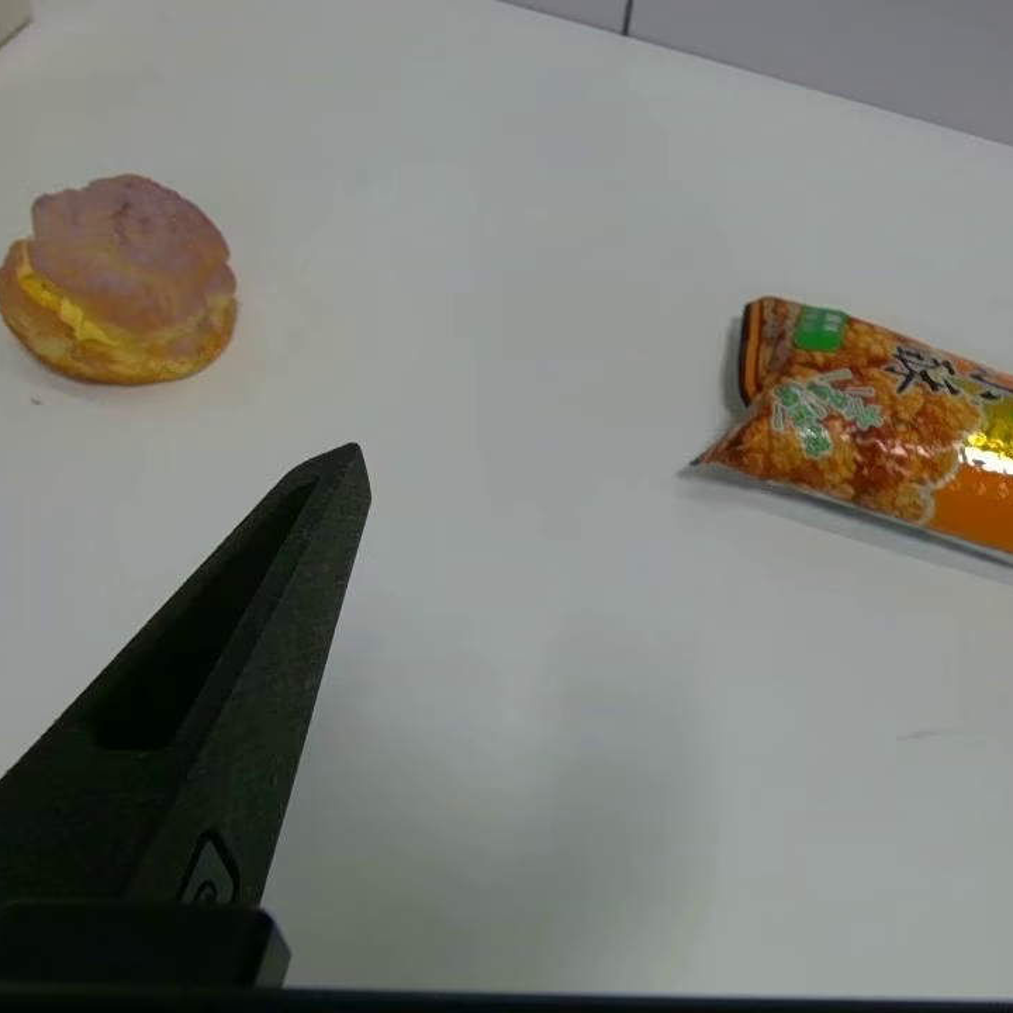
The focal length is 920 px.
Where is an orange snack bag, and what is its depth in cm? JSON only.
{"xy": [965, 450], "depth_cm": 32.9}
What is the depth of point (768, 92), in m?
0.541
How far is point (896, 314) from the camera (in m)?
0.440
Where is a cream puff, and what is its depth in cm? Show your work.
Location: (116, 279)
Opposite edges: (106, 177), (124, 385)
Apparent span = √((124 − 106)² + (385 − 177)²) = 209 px
Real span ≈ 7.2 cm
Depth = focal length × real span ÷ apparent span = 920 × 7.2 ÷ 209 = 31.7 cm
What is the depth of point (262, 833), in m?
0.085
